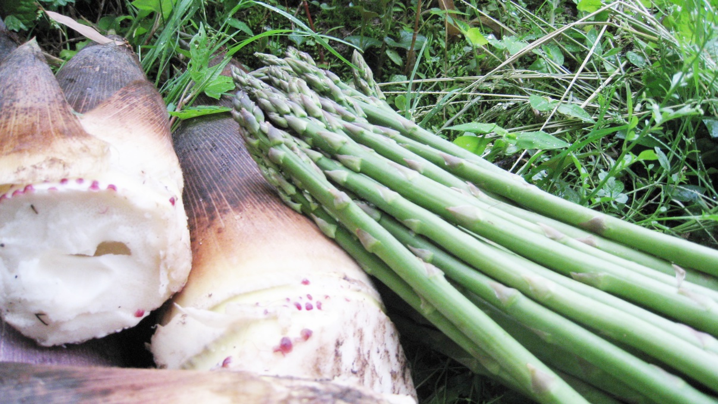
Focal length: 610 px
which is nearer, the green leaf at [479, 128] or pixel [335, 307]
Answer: Pixel [335, 307]
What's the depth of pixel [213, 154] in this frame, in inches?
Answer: 13.6 in
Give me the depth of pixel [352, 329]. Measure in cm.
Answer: 27.2 cm
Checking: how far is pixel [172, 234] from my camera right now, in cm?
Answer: 27.0 cm
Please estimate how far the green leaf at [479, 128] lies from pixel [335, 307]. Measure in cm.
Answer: 15.6 cm
